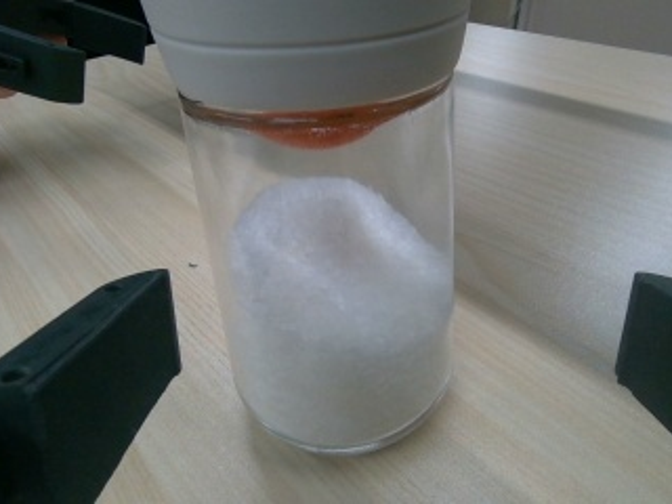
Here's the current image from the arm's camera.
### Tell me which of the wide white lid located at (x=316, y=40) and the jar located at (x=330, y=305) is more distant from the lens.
The jar.

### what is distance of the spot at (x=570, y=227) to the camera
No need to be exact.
About 20 cm.

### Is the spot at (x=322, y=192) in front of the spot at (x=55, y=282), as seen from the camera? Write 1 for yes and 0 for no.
1

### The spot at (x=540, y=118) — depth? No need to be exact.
About 29 cm.

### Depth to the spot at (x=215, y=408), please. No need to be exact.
About 14 cm.

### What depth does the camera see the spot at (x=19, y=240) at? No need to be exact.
About 22 cm.

